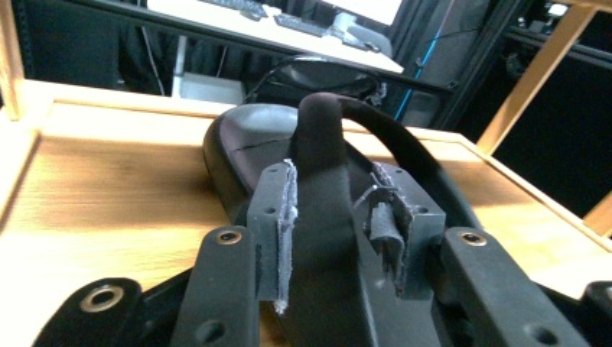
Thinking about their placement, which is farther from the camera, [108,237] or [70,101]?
[70,101]

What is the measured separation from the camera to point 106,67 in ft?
3.964

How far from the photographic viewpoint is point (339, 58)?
110.8 centimetres

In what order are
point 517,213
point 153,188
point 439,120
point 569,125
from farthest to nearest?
point 439,120, point 569,125, point 517,213, point 153,188

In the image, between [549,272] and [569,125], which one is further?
[569,125]

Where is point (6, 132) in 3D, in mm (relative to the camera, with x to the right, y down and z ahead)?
(-159, -22, 165)

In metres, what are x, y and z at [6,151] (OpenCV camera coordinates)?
(-0.149, -0.011, 0.155)

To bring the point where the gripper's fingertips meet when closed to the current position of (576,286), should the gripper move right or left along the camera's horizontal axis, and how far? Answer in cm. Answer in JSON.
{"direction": "right", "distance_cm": 18.5}

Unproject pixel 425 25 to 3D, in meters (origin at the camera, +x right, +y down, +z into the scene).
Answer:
(0.828, -1.032, 2.169)

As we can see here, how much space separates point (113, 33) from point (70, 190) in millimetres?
1278

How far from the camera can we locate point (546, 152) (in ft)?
3.568

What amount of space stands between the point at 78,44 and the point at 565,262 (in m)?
1.491

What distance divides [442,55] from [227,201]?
1407 mm

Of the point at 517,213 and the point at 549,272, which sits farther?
the point at 517,213

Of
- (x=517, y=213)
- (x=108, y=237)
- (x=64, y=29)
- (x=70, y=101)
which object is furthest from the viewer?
(x=64, y=29)

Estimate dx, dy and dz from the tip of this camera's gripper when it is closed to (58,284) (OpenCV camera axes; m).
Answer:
(-0.101, 0.033, 0.001)

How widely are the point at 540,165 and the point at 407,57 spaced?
146.6 centimetres

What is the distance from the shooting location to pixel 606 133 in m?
0.937

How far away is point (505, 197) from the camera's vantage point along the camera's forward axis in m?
0.319

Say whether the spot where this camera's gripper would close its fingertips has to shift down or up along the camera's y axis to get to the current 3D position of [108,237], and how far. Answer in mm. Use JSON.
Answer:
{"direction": "down", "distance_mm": 21}

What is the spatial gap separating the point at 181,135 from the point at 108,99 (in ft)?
0.202

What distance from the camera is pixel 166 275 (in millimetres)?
132

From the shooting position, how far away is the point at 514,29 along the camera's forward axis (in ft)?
3.854

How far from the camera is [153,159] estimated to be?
19.0 cm

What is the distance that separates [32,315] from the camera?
0.104m

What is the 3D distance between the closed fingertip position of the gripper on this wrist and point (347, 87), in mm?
1220

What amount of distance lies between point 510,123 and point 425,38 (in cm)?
211.1
